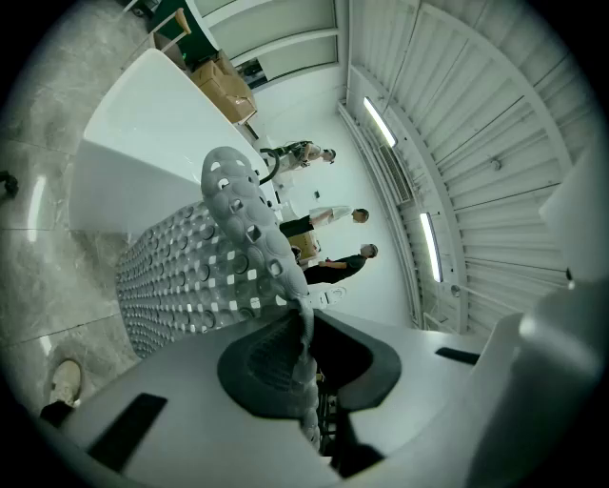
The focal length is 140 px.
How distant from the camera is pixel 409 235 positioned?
113.52 inches

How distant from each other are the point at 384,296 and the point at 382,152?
3.262m

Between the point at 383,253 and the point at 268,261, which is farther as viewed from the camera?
the point at 383,253

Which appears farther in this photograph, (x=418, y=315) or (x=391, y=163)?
(x=418, y=315)

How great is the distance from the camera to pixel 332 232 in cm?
330.8

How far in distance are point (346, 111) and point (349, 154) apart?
46.61 inches

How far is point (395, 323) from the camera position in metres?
3.090

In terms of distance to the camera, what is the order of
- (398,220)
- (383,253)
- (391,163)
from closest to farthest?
1. (391,163)
2. (398,220)
3. (383,253)

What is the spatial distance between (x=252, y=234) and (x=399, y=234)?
3394 millimetres

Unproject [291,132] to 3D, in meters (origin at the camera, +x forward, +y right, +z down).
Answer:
(3.394, -0.330, -3.022)

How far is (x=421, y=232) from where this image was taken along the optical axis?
2.465 meters

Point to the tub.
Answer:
(143, 125)

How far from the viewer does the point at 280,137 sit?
135.01 inches

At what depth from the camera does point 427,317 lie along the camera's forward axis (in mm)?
2498

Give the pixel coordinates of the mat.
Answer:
[189, 277]

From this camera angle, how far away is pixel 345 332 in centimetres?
7.0

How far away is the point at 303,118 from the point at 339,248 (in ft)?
11.767

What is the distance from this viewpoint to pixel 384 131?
6.232 ft

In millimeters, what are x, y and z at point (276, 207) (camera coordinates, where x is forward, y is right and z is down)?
(1060, -206, -266)
